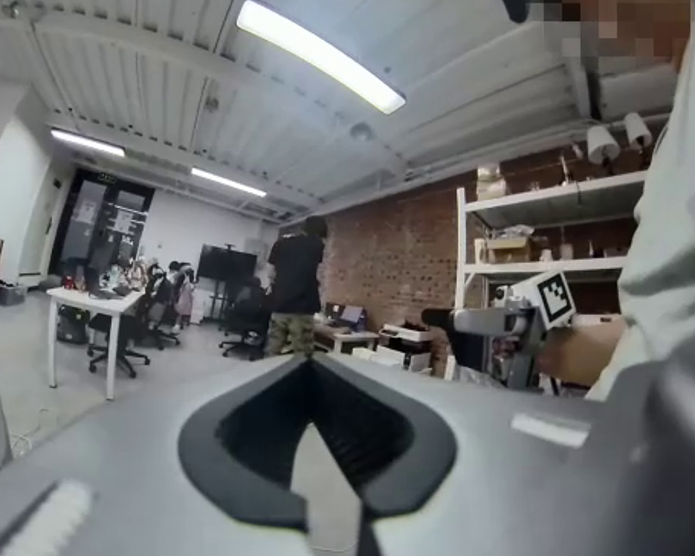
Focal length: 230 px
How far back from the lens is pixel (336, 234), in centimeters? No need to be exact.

382

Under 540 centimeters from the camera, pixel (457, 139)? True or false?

True

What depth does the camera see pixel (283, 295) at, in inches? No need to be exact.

72

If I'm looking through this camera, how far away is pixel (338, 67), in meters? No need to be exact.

1.08

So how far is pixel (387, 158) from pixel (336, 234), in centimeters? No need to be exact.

160

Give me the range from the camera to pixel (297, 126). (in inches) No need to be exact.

86

